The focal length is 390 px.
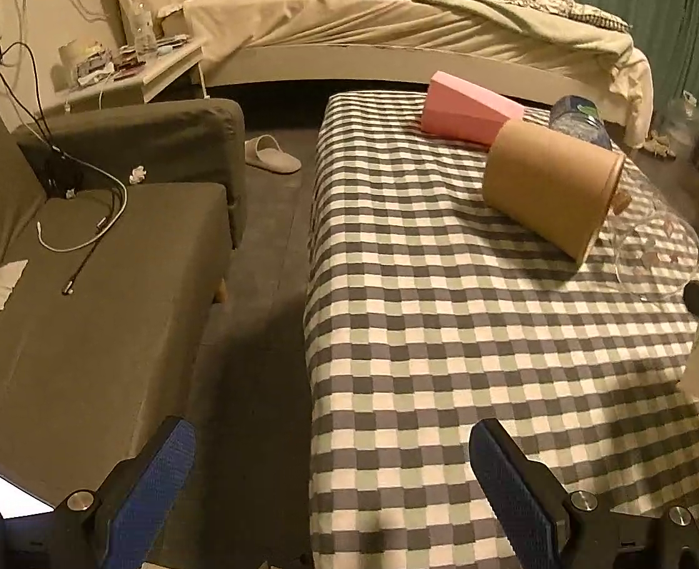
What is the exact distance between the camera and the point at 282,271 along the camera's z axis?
94.7cm

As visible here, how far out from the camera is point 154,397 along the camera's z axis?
0.420 m

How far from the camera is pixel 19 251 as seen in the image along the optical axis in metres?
0.557

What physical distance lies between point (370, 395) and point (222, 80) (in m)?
1.422

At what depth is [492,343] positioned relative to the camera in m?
0.204

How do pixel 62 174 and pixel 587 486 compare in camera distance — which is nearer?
pixel 587 486

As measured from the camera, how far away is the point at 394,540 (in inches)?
5.32

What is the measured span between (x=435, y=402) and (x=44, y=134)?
2.993 feet

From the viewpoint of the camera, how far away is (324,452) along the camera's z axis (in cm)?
16.4

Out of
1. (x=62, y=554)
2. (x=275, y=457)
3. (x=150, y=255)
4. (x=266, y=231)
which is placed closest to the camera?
(x=62, y=554)

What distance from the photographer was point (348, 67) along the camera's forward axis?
122.1 centimetres

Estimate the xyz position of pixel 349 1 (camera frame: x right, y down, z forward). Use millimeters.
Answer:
(12, -980, 1067)

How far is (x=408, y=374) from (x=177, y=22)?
4.971ft

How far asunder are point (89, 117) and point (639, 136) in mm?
1922

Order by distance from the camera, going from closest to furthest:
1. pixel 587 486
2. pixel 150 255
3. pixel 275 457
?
pixel 587 486 < pixel 150 255 < pixel 275 457

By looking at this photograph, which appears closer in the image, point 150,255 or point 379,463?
point 379,463

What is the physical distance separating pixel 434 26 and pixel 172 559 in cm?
164.2

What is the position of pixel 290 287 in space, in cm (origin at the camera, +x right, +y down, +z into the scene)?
(-14.1, 0.7, 91.4)

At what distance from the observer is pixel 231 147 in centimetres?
67.2

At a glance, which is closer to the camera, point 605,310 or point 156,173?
point 605,310

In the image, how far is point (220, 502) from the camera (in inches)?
22.90

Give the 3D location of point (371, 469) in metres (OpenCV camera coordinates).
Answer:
(0.010, 0.082, 0.157)

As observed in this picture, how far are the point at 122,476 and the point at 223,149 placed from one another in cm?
68.9
